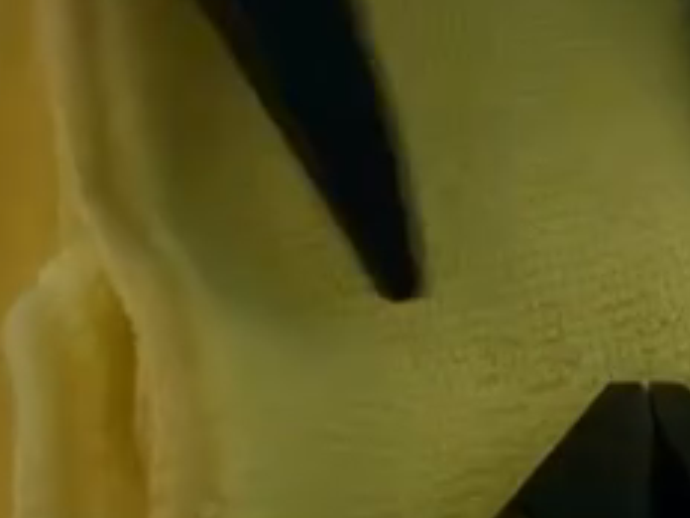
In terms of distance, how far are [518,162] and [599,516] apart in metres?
0.05

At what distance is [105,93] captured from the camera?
114mm

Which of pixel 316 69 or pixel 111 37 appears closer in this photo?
pixel 316 69

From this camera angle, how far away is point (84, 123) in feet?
0.37

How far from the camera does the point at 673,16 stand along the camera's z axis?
0.395 ft

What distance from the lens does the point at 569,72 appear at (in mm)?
118

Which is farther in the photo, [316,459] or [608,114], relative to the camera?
[608,114]

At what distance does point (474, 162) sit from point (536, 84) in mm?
14

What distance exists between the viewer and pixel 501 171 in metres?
0.11

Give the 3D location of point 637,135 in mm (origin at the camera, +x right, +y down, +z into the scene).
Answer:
(35, -15, 113)

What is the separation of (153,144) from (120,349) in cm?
2.2

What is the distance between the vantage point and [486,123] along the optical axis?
0.380 ft

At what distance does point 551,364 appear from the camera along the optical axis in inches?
3.96

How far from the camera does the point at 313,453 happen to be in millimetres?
94

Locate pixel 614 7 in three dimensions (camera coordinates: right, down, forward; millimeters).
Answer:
(35, -33, 122)

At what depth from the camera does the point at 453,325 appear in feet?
0.34

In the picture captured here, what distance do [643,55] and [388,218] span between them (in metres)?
0.05

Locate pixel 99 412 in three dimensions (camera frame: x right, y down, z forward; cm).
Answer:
(-2.4, 1.6, 10.8)

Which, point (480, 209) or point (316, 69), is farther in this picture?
point (480, 209)

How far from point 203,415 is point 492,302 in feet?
0.10
